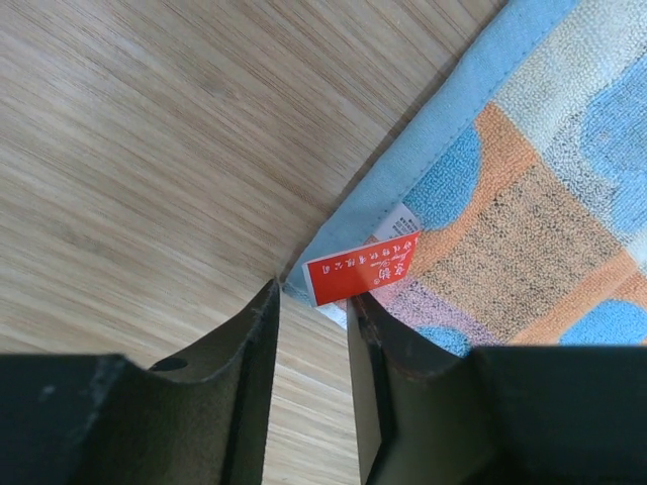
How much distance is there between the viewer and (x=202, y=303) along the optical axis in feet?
0.494

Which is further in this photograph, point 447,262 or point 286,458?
point 286,458

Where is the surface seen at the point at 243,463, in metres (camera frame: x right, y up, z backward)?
(-0.015, -0.041, -0.074)

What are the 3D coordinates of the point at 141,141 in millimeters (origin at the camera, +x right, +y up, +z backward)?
(-55, 31, -119)

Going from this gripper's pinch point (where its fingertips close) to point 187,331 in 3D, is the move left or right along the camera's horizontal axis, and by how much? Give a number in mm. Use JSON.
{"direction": "left", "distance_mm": 51}

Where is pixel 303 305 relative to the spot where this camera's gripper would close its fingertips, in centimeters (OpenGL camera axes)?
(-0.5, -0.6, -0.8)

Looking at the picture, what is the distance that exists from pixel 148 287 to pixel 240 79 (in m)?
0.081

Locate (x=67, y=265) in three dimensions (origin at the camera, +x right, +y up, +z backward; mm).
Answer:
(-89, -7, -135)

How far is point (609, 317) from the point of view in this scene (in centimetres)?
18.3

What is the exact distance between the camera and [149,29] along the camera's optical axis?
0.105 metres

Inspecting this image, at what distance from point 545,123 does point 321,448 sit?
179 millimetres

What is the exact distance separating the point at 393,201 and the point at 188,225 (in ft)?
0.233

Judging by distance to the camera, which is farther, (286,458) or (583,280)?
(286,458)

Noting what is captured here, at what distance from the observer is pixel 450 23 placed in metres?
0.114

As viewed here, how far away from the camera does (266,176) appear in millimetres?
130

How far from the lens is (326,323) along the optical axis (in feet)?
0.537

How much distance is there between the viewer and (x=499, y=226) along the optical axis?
0.151m

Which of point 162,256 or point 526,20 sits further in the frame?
point 162,256

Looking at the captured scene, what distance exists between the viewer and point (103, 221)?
13.0cm

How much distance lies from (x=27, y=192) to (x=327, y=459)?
0.183 metres

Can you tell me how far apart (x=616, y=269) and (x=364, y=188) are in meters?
0.121

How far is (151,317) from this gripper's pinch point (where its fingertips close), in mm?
63

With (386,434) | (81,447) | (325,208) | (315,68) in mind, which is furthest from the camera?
(325,208)

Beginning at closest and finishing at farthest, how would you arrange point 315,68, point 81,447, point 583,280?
point 81,447 < point 315,68 < point 583,280

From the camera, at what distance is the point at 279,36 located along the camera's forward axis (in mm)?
110

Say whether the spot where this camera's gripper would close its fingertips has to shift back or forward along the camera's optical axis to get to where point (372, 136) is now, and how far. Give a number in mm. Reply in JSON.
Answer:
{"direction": "back", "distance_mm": 21}
